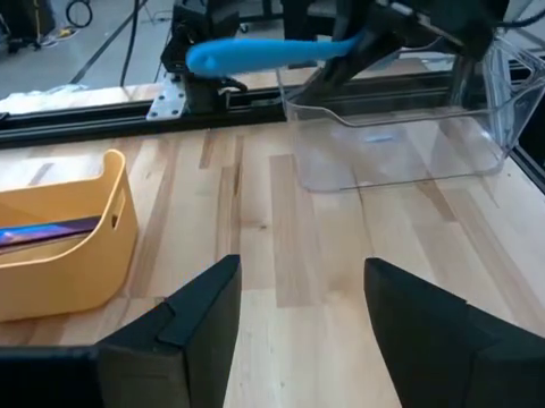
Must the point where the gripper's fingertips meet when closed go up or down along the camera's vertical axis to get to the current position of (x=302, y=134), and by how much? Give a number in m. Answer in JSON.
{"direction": "up", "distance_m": 0.088}

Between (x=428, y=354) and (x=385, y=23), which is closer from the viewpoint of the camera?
(x=428, y=354)

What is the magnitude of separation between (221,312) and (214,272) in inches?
0.55

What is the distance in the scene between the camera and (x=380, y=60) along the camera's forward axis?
32.2 cm

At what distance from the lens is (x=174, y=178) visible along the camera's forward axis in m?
0.441

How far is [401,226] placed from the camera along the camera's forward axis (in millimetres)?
354

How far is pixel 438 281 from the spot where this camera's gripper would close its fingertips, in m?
0.236

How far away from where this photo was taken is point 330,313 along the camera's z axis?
29.0cm

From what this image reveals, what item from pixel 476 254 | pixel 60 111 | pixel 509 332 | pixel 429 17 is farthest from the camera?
pixel 60 111

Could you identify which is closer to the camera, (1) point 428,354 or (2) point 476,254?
(1) point 428,354

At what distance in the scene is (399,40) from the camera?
0.306 m

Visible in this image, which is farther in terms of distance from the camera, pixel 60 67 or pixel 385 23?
pixel 60 67

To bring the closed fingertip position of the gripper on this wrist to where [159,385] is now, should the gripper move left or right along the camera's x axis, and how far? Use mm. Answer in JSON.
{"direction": "left", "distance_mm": 25}

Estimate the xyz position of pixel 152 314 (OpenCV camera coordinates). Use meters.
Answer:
(-0.023, 0.021, 0.069)

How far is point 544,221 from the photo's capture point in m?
0.341

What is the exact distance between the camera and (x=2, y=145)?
0.529 m

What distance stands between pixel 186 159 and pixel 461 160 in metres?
0.319

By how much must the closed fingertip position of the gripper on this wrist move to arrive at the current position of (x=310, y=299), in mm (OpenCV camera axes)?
(22, 59, 192)

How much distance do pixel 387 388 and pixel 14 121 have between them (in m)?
0.626

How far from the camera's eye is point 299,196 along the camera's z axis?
0.398 meters

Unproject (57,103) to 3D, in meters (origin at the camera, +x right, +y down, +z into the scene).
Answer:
(-0.350, -0.164, 0.593)

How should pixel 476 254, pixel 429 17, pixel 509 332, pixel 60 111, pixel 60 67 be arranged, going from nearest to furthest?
pixel 509 332 → pixel 429 17 → pixel 476 254 → pixel 60 111 → pixel 60 67

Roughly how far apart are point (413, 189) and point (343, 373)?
0.215 metres

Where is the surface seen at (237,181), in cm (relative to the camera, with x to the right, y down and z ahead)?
(-4.0, -2.5, 42.5)

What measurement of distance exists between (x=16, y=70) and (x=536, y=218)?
4018mm

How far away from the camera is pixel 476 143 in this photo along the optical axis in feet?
1.225

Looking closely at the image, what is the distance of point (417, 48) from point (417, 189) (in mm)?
147
